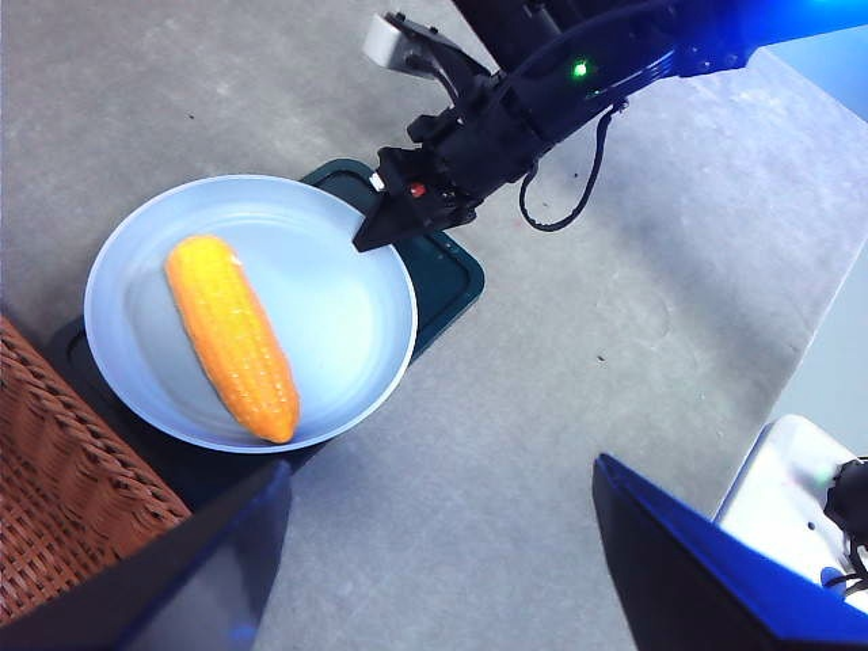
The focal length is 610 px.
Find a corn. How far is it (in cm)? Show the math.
Position in the image: (231, 337)
Edge pixels: (198, 358), (270, 324)
Size in pixels = sqrt((270 - 198)^2 + (358 - 324)^2) = 80 px
Physical size ≈ 4.8 cm
Depth = focal length * physical size / size in pixels = 610 * 4.8 / 80 = 36.6 cm
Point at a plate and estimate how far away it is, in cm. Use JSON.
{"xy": [339, 297], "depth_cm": 45.1}
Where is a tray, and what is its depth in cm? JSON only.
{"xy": [456, 271], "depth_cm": 49.0}
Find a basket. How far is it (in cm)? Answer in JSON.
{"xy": [54, 502], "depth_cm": 33.6}
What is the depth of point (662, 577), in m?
0.091
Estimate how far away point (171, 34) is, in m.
0.548
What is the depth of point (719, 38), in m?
0.293
